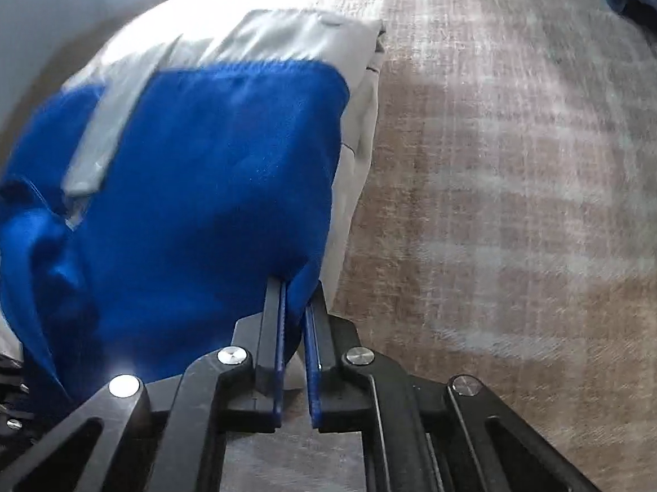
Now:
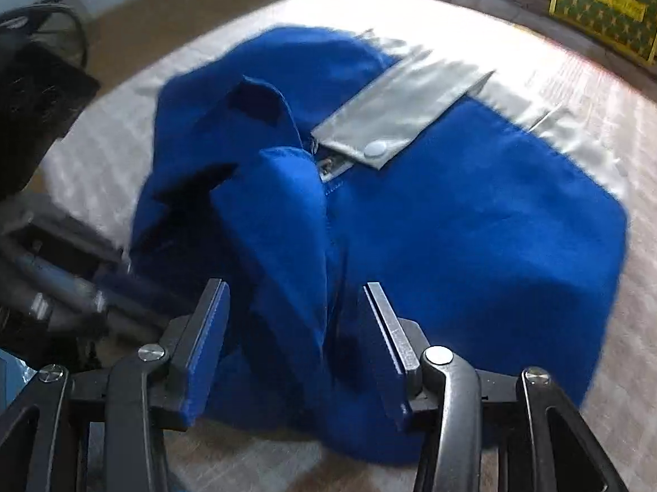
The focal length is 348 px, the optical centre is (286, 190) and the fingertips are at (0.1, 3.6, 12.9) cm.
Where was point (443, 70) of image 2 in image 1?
[137, 65]
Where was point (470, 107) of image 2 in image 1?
[160, 80]
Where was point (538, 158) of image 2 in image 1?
[212, 86]
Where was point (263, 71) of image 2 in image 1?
[28, 161]
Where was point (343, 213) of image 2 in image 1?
[88, 240]
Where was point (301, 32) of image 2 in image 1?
[49, 108]
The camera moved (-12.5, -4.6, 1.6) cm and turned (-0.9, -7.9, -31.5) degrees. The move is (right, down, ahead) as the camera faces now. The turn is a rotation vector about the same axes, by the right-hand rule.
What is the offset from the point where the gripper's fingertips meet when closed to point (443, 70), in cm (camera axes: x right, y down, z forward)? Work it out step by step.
In image 1: (137, 65)
Lens distortion: too large to triangulate
Depth by eye ≈ 22.1 cm
Right of the camera ≈ 11.3 cm
Down from the camera ≈ -8.6 cm
Offset = (right, down, depth) − fingertips = (11.3, -8.6, 22.1) − (0.1, 3.6, 12.9) = (11.2, -12.2, 9.2) cm
Between the fingers? no
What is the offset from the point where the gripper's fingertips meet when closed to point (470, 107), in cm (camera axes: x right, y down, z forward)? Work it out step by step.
In image 1: (160, 80)
Lens distortion: too large to triangulate
Depth by eye ≈ 19.7 cm
Right of the camera ≈ 11.9 cm
Down from the camera ≈ -5.3 cm
Offset = (right, down, depth) − fingertips = (11.9, -5.3, 19.7) − (0.1, 3.6, 12.9) = (11.8, -8.9, 6.8) cm
Between the fingers? no
